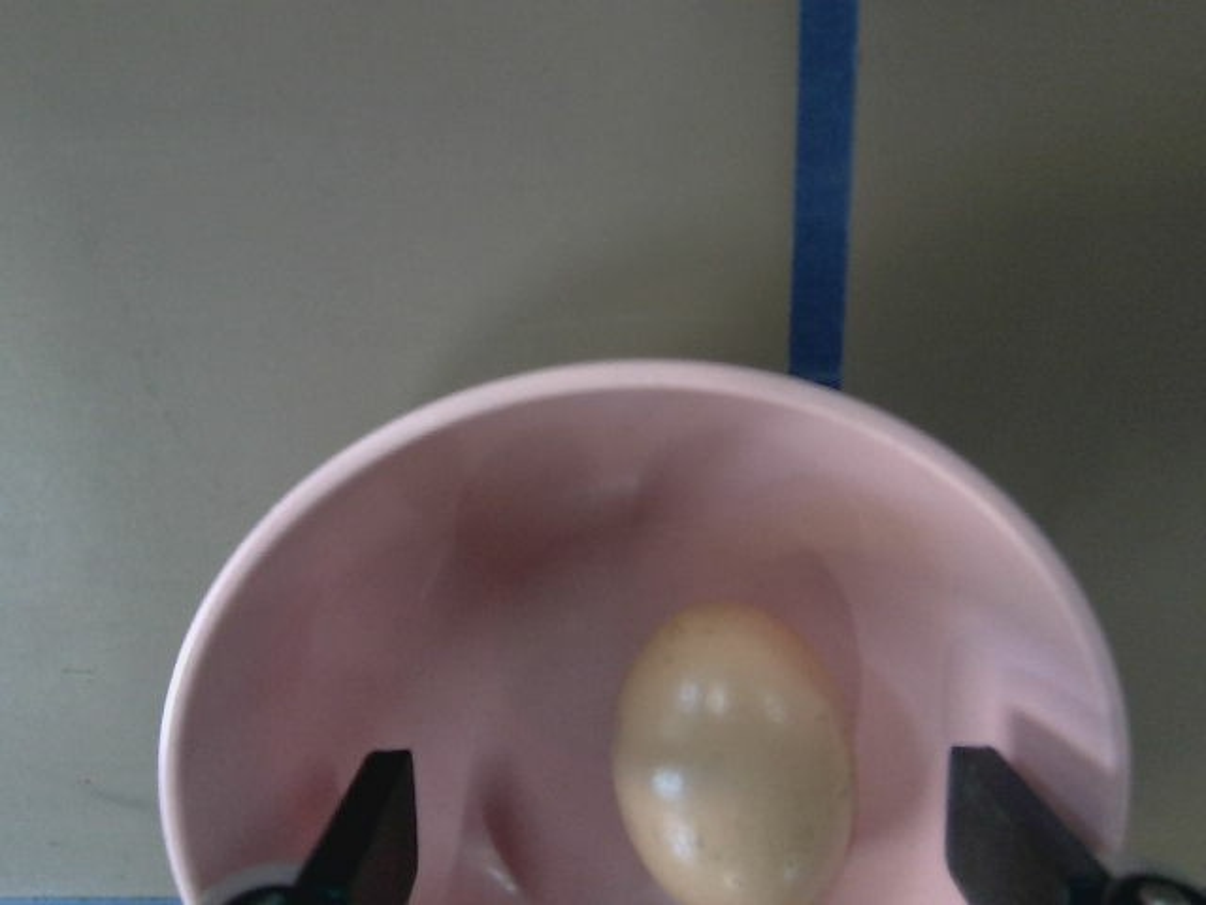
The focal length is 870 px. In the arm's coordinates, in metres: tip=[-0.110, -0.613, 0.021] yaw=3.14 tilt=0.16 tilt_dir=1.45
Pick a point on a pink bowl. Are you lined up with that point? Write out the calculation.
Pink bowl: at (455, 592)
Going straight down, the gripper lands at: (675, 768)
Error right in the image ≈ -0.040 m
Error up in the image ≈ 0.032 m
Image right, in the arm's axes = (cos(yaw), sin(yaw)) = (cos(3.14), sin(3.14)) = (-1.000, 0.002)
Image up, in the arm's axes = (-sin(yaw), cos(yaw)) = (-0.002, -1.000)
Move = error right × image right + error up × image up = -0.040 × (-1.000, 0.002) + 0.032 × (-0.002, -1.000) = (0.040, -0.032) m
Target = tip + move = (-0.110, -0.613) + (0.040, -0.032) = (-0.070, -0.645) m
Distance to move = √(0.040² + (-0.032)²) = 0.051 m
Lined up (within 0.02 m)? 0.051 ≥ 0.02, so no
